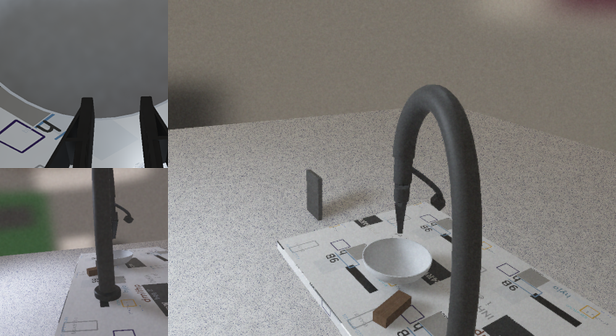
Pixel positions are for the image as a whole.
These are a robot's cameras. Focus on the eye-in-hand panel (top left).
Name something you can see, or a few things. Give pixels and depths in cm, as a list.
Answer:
- bowl (91, 12): 23.3 cm

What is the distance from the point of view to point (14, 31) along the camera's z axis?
0.23 metres

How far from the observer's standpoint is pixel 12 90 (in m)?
0.23

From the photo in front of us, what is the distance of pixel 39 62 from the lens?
0.25 meters

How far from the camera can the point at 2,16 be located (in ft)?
0.73

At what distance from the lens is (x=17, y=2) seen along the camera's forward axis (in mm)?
224

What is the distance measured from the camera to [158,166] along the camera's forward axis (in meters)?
0.08

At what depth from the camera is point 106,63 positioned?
259mm
